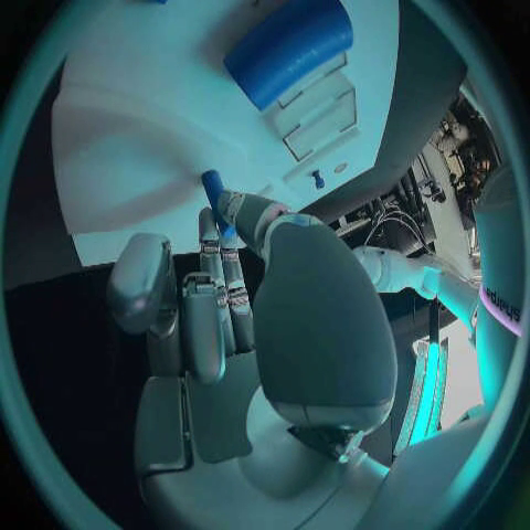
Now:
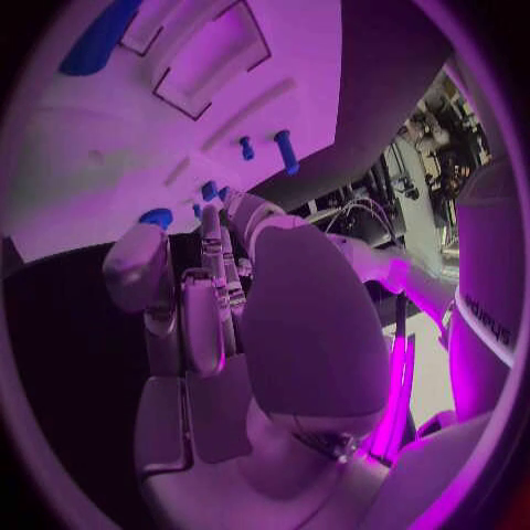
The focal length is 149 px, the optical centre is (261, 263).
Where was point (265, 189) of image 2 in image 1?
[313, 208]
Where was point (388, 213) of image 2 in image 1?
[418, 221]
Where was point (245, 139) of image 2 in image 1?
[317, 172]
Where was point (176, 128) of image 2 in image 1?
[272, 162]
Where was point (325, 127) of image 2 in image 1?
[370, 157]
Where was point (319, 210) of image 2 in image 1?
[349, 222]
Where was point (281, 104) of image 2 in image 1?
[346, 146]
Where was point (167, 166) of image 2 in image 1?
[253, 190]
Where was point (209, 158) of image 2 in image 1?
[287, 186]
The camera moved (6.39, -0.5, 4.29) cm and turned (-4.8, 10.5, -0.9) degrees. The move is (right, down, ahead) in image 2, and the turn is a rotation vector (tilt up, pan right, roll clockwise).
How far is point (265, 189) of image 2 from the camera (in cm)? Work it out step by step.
In image 1: (313, 208)
Lens distortion: too large to triangulate
Depth ≈ 33.7 cm
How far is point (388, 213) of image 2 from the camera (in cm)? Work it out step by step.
In image 1: (418, 221)
Lens distortion: too large to triangulate
Depth ≈ 49.1 cm
